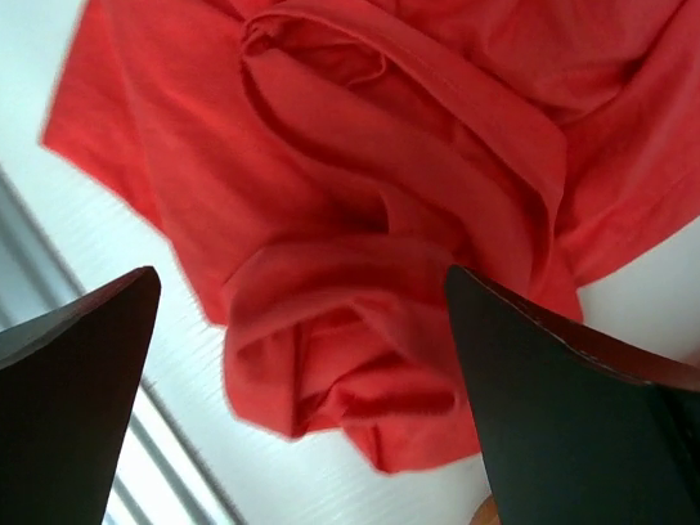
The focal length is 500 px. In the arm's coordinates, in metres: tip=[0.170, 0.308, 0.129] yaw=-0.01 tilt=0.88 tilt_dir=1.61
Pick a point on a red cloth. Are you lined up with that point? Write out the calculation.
Red cloth: pixel (407, 165)
Going straight down, the gripper lands at: (307, 268)
Gap right in the picture ~ 0.038 m
Gap up in the picture ~ 0.039 m
Picture right, in the arm's axes = (cos(yaw), sin(yaw)) = (cos(-0.01), sin(-0.01)) = (1.000, -0.010)
Picture up, in the arm's axes = (-sin(yaw), cos(yaw)) = (0.010, 1.000)
Move = gap right * picture right + gap up * picture up = 0.038 * (1.000, -0.010) + 0.039 * (0.010, 1.000) = (0.038, 0.039) m
Goal = tip + move = (0.170, 0.308) + (0.038, 0.039) = (0.208, 0.347) m
Distance to move = sqrt(0.038**2 + 0.039**2) = 0.054 m
Lined up (within 0.02 m)? 0.054 >= 0.02, so no
